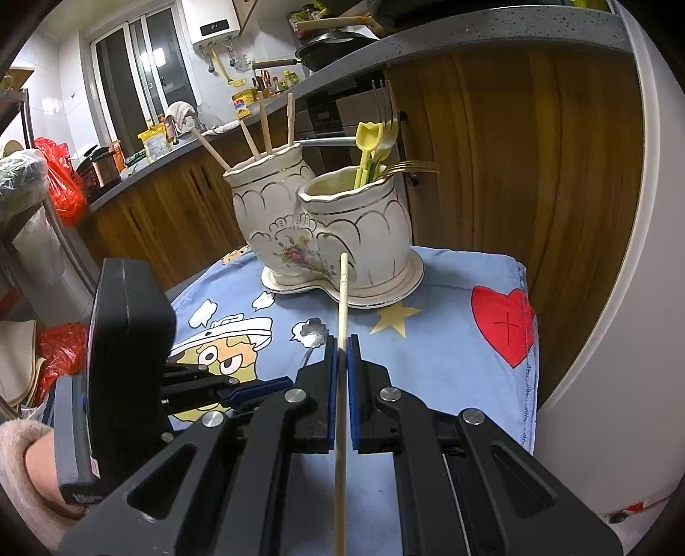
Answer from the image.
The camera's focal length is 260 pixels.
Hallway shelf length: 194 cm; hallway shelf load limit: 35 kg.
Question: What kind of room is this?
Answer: It looks like a kitchen, with wooden cabinets and a grey countertop.

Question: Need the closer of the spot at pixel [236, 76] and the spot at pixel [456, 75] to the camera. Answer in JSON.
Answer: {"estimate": "spot at pixel [456, 75]"}

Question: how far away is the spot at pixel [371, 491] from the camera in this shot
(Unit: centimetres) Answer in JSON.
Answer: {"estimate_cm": 12}

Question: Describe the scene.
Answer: A black gripper holds a thin wooden stick above a blue cloth printed with a cartoon face, a star and a red heart. On the cloth is a pale double utensil holder with sticks in one side and forks and yellow utensils in the other. Behind it are wooden cabinets, a cluttered countertop and a window.

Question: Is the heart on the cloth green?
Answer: No, the heart is red.

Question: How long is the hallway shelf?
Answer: 194 cm

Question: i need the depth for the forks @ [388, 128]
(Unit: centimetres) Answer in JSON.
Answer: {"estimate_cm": 18}

